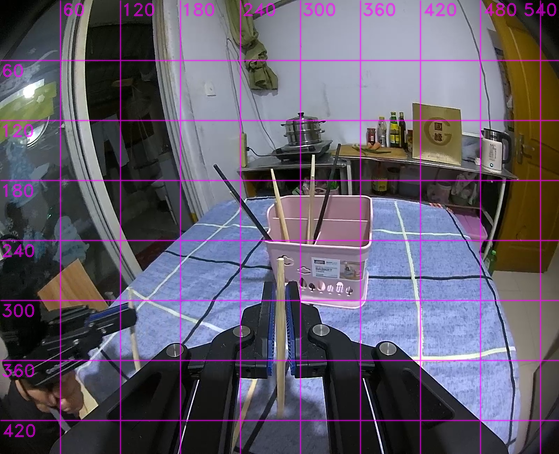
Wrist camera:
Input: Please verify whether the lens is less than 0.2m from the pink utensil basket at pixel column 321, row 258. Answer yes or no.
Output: No.
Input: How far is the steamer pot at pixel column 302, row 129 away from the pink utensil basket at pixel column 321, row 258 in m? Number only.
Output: 1.23
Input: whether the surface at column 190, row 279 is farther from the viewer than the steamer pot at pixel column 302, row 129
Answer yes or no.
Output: No.
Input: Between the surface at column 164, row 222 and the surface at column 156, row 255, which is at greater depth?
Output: surface at column 164, row 222
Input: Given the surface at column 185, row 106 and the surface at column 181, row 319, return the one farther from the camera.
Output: surface at column 185, row 106
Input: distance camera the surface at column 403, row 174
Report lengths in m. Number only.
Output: 1.26
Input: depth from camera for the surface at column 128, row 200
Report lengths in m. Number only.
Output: 2.81
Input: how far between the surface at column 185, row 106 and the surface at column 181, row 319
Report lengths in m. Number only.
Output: 1.21
